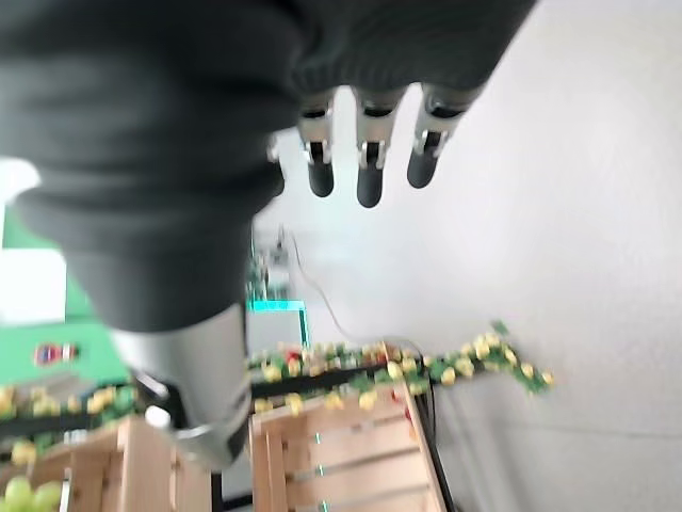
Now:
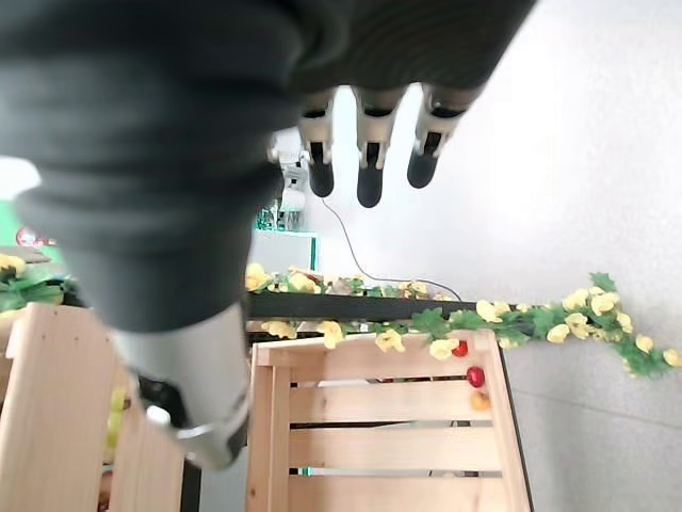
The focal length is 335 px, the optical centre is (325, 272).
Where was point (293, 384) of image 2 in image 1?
[284, 444]
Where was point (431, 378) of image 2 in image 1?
[382, 420]
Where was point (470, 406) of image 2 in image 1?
[410, 438]
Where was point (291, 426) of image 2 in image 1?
[286, 478]
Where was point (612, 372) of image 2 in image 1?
[519, 394]
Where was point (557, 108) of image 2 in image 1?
[448, 201]
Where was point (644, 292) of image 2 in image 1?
[522, 331]
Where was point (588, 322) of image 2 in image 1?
[482, 360]
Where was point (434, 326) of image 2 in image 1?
[364, 385]
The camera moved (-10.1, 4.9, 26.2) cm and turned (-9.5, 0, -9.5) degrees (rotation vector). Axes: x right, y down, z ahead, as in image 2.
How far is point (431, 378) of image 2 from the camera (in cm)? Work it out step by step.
Same point in image 1: (382, 420)
Lens distortion: small
Without the rotation = (382, 420) rotated by (9.5, 0, 9.5) degrees = (359, 365)
Parallax in x = 359 - 431 = -72 px
Pixels from centre = 359 - 325 = 34 px
Depth = (focal length * move right - pixels from centre * move ahead) / parallax = (335 * (-10.1) - 34 * 26.2) / (-72) = (-3383.5 - 890.8) / (-72) = -4274.3 / (-72) = 59.4 cm
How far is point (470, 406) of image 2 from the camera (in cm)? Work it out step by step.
Same point in image 1: (410, 438)
Lens distortion: small
Without the rotation = (410, 438) rotated by (9.5, 0, 9.5) degrees = (382, 384)
Parallax in x = 382 - 470 = -88 px
Pixels from centre = 382 - 325 = 57 px
Depth = (focal length * move right - pixels from centre * move ahead) / parallax = (335 * (-10.1) - 57 * 26.2) / (-88) = (-3383.5 - 1493.4) / (-88) = -4876.9 / (-88) = 55.4 cm
